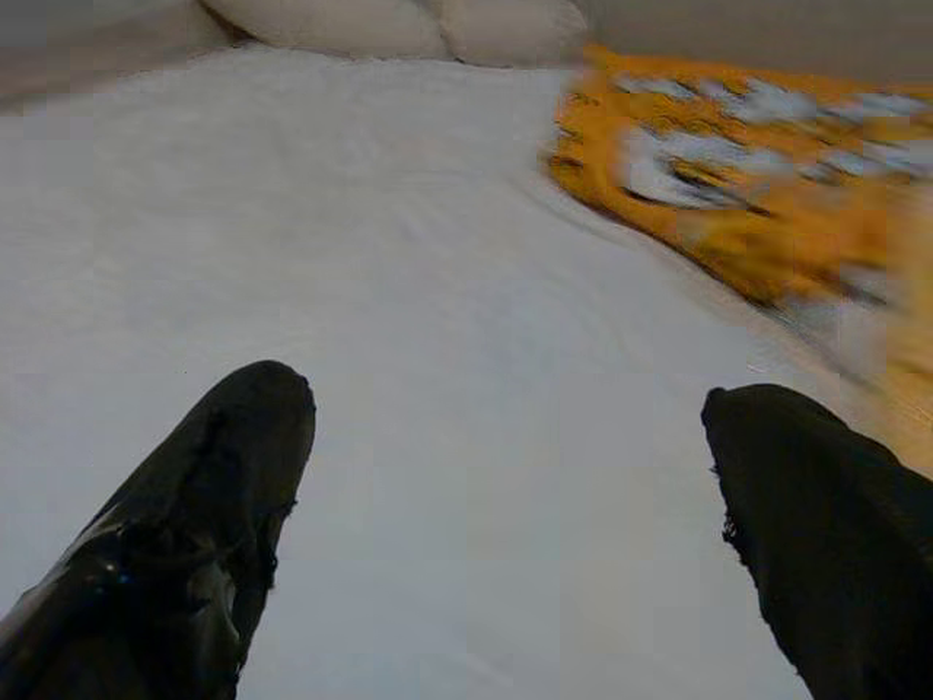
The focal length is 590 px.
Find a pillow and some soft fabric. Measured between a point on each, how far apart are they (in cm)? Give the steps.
Pillow: at (406, 29), depth ≈ 109.7 cm
Soft fabric: at (490, 32), depth ≈ 106.7 cm
Gap across the image ≈ 15.8 cm
Depth gap = 109.7 - 106.7 = 3.0 cm
Total distance = √(gap across the image² + depth gap²) = √(15.8² + 3.0²) = 16.1 cm
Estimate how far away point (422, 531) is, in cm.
29.6
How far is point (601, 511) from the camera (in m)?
0.31
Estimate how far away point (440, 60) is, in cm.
109.4
